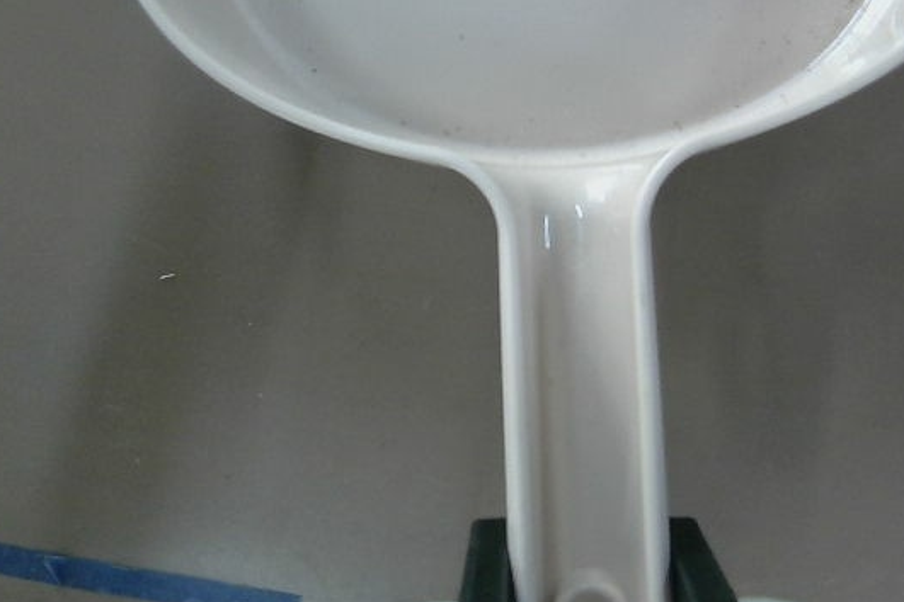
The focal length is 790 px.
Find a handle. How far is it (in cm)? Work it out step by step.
Location: (586, 516)
Edges: (507, 431), (660, 424)
Size in the image = √((660 - 507)² + (431 - 424)²) = 153 px
Physical size ≈ 2.8 cm
Depth = focal length × physical size / size in the image = 790 × 2.8 / 153 = 14.5 cm
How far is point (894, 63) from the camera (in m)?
0.162
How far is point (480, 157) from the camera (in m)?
0.164
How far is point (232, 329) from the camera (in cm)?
27.6
